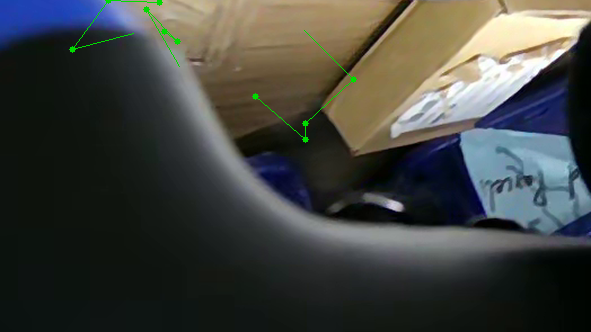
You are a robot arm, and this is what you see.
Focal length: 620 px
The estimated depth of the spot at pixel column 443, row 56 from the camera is 24.6 cm.
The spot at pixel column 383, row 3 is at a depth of 24.8 cm.
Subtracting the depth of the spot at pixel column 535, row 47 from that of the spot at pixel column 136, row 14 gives -8.2 cm.
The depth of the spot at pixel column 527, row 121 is 43.8 cm.
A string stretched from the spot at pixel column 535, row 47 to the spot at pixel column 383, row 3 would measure 8.2 cm.
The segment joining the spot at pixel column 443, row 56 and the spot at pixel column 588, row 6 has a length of 8.9 cm.
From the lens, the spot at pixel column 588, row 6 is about 27.6 cm away.
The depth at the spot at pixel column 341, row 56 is 27.5 cm.
